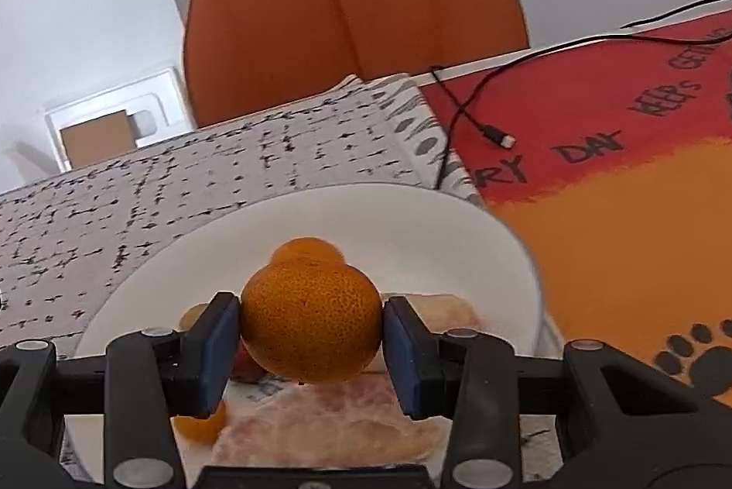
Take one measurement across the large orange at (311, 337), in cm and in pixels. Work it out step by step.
Real span ~ 2.8 cm
Opposite edges: (311, 259), (311, 382)
Span in the image = 382 - 259 = 123 px
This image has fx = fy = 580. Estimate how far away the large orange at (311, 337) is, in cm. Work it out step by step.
Distance = focal length * real span / span in the image = 580 * 2.8 / 123 = 13.2 cm
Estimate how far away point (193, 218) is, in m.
0.41
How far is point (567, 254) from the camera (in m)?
0.28
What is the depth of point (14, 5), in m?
1.60
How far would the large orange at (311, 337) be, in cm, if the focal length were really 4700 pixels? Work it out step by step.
Distance = focal length * real span / span in the image = 4700 * 2.8 / 123 = 107.0 cm
